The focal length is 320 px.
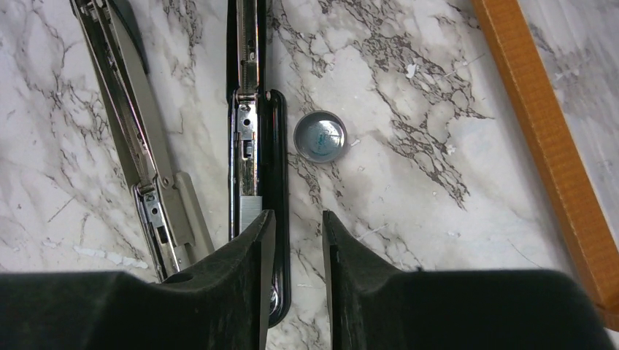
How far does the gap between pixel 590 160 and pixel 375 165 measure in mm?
126

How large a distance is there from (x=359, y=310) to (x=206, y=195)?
0.190m

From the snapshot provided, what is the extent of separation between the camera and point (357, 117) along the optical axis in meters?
0.205

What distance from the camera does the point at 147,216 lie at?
19.7cm

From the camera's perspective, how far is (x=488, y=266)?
19.6 centimetres

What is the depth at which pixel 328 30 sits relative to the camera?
206 mm

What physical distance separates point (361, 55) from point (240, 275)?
170 mm

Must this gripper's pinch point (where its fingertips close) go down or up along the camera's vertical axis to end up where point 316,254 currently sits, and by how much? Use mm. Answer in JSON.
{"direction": "down", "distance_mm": 32}

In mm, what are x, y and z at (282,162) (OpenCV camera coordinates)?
(-18, -9, 204)

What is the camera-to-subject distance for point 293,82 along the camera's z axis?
21.0 centimetres

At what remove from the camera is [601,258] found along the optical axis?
0.541 feet

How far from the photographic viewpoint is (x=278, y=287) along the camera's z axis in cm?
20.3

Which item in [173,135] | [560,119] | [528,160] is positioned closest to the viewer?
[560,119]

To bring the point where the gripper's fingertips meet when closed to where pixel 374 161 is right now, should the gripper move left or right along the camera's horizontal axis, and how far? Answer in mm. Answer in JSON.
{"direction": "right", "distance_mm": 45}

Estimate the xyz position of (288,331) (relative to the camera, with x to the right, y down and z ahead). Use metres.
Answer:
(-0.015, 0.105, 0.214)

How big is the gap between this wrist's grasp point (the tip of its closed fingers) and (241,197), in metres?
0.052

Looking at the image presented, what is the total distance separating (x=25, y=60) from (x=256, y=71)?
0.192 metres

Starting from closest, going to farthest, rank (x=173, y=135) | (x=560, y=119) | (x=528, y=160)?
(x=560, y=119)
(x=528, y=160)
(x=173, y=135)

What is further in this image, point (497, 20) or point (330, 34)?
point (330, 34)

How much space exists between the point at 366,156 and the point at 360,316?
160mm

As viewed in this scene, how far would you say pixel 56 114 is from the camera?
23.4 centimetres

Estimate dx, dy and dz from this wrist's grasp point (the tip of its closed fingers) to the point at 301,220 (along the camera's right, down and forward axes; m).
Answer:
(-0.001, 0.010, 0.062)

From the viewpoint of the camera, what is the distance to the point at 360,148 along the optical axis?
0.672 feet

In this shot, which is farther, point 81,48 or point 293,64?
point 81,48

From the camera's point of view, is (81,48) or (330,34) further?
(81,48)

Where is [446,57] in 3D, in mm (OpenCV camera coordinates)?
(84, -75, 197)

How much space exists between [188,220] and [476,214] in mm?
185
